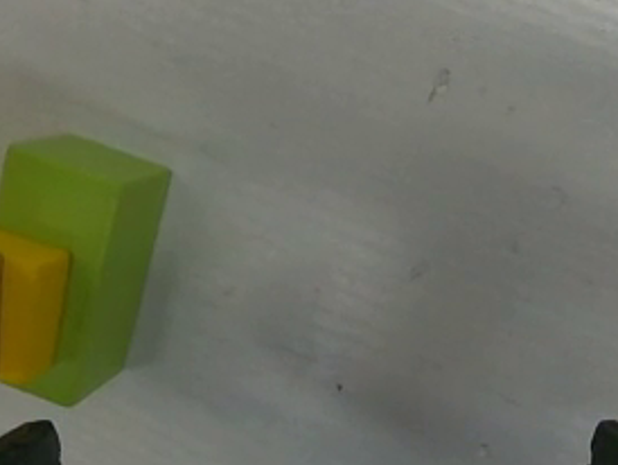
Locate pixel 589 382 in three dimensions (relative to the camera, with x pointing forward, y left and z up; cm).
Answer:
(17.8, -5.8, -3.1)

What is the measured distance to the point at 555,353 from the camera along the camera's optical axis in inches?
7.04

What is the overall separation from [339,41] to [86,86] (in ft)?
0.179

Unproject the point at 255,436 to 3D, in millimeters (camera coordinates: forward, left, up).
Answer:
(198, 12, -46)

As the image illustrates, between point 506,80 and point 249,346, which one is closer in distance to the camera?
point 506,80

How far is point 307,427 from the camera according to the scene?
19.5 cm

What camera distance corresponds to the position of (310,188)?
7.26 inches

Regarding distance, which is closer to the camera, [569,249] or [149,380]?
[569,249]

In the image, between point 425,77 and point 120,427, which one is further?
point 120,427

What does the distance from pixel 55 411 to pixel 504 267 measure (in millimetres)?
110

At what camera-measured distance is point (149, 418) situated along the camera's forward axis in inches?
8.02

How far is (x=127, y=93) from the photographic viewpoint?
18.9 cm

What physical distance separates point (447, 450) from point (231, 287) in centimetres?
5.9

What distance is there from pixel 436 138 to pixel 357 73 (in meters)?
0.020

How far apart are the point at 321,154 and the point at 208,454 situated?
7.4 centimetres

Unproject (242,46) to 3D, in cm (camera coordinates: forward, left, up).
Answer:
(18.2, 1.3, 3.7)

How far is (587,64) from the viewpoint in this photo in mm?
167

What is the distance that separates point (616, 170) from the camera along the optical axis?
170 mm

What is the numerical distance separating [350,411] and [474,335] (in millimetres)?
32

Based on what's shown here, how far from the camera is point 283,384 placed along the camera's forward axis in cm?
19.4

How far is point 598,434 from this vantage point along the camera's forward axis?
0.141 m
